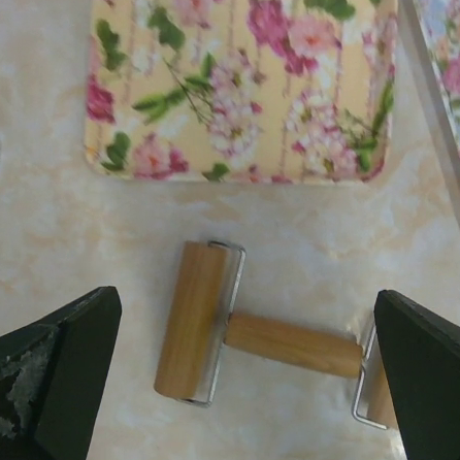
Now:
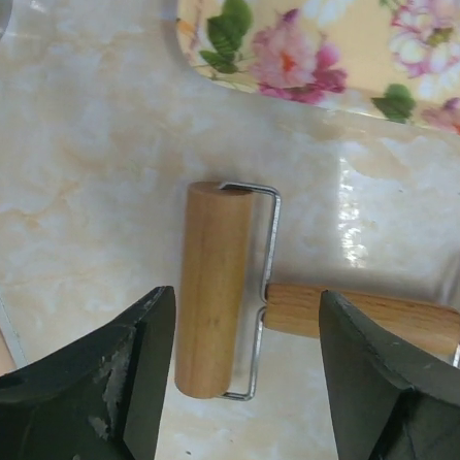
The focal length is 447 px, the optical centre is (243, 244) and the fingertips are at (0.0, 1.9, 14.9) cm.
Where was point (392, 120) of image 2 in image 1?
[213, 181]
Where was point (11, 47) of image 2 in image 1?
out of view
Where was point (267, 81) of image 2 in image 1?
[139, 172]
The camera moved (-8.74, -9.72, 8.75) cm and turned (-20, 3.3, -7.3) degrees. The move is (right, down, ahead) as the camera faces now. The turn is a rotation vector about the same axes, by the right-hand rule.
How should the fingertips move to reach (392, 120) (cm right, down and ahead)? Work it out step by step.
In image 1: (213, 181)
Lens distortion: small
Without the rotation = (213, 181) rotated by (20, -3.3, 7.3) degrees = (202, 0)
Disparity in x = 202 - 392 = -190 px
Pixels from centre = 202 - 243 = -41 px
Depth = (focal length * move right - pixels from centre * move ahead) / disparity = (447 * (-8.74) - (-41) * 8.75) / (-190) = (-3906.78 - (-358.75)) / (-190) = -3548.03 / (-190) = 18.7 cm
Right of the camera = (x - centre x) * depth / focal length = (392 - 243) * 18.7 / 447 = 6.2 cm
Down from the camera = (y - centre y) * depth / focal length = (120 - 244) * 18.7 / 447 = -5.2 cm
Offset = (right, down, depth) - fingertips = (6.2, -5.2, 18.7) - (0.0, 1.9, 14.9) = (6.2, -7.1, 3.8) cm
Between the fingers? no
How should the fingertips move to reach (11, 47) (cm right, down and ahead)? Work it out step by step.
In image 1: out of view, so can't triangulate
Depth by eye ≈ 20.6 cm
Right of the camera ≈ -10.8 cm
Down from the camera ≈ -9.2 cm
Offset = (right, down, depth) - fingertips = (-10.8, -9.2, 20.6) - (0.0, 1.9, 14.9) = (-10.8, -11.1, 5.7) cm
Between the fingers? no
